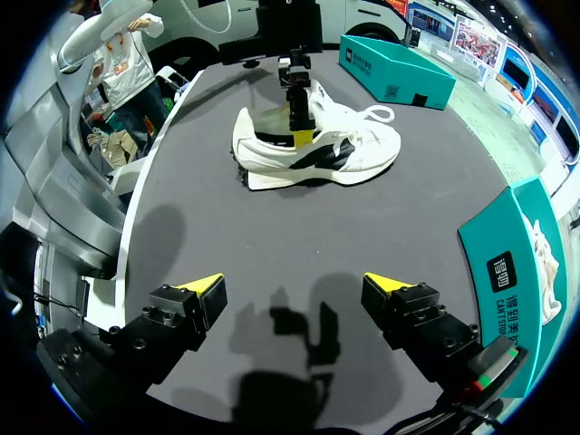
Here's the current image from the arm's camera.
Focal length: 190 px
Work out how much farther the surface at 347,203 lies from the camera than the surface at 373,287 does.
=> around 197 millimeters
How far does the teal box at 394,68 lie from the point of view of this shot?
=> around 349 millimeters
Q: distance between the teal box at 394,68 and the surface at 156,191?
=> around 642 millimeters
Camera-to-surface at 346,330 range?
=> around 201 millimeters
Depth estimate for the surface at 326,172, please.
=> around 298 millimeters
Compare the depth of the surface at 216,114 and the surface at 156,191. Which is farther?
=> the surface at 216,114
Estimate depth: the surface at 428,111.
=> around 439 millimeters
